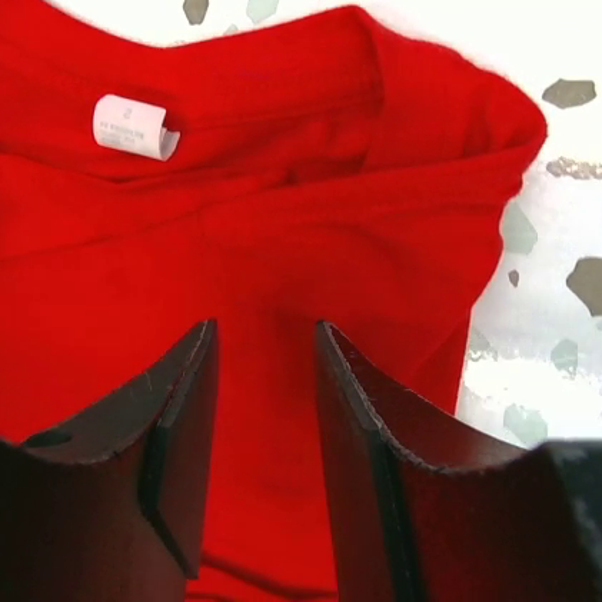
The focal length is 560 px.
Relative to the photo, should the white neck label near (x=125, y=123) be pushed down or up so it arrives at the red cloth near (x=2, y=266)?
Down.
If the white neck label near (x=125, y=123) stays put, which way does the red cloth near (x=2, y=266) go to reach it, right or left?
Right.
